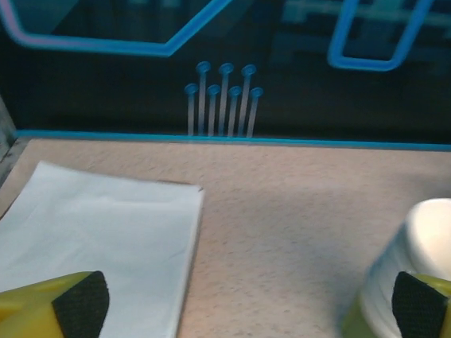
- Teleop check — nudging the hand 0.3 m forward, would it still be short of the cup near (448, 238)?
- no
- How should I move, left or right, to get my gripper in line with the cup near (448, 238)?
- To grasp the cup near (448, 238), the jaws have to slide right.
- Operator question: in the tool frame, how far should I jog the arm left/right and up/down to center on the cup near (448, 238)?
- The sideways and vertical offset from the gripper's axis to the cup near (448, 238) is 0.159 m right and 0.085 m down.
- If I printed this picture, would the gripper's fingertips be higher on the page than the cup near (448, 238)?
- No.
